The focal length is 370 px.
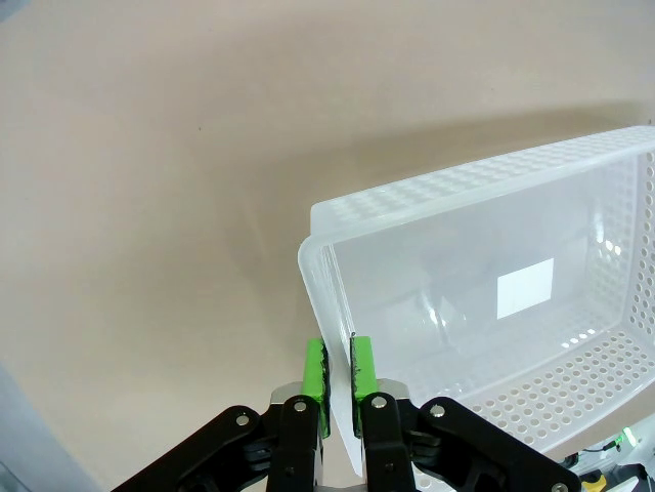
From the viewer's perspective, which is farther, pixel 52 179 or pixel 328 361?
pixel 52 179

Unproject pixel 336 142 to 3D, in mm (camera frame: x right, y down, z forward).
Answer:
(5, -64, 215)

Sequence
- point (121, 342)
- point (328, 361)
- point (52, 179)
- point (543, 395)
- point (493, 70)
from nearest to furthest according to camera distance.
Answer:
point (328, 361) → point (493, 70) → point (52, 179) → point (543, 395) → point (121, 342)

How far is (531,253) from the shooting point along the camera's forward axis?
0.234 metres

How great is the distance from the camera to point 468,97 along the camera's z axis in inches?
8.03

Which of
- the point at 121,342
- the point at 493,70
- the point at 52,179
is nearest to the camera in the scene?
the point at 493,70

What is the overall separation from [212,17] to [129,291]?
0.200 metres

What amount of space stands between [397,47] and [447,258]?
135mm

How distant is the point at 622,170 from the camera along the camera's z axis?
0.209 meters

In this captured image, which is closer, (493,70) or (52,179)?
(493,70)

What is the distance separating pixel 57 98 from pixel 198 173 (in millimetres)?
124

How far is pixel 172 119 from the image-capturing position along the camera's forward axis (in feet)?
0.676

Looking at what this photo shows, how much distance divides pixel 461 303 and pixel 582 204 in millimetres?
118

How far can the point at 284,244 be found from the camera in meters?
0.240

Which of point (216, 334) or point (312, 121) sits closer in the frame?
point (312, 121)

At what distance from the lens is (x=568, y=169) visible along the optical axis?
0.444 ft

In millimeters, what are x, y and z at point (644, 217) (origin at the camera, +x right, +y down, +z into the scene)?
(244, -26, 209)

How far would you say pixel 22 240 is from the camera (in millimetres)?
234

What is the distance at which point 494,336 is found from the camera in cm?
25.9

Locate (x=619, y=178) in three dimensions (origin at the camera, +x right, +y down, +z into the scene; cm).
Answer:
(21.9, -5.4, 21.2)

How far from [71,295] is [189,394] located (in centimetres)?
13.3

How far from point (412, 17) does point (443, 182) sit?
112 millimetres

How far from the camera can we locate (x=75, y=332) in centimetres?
26.9
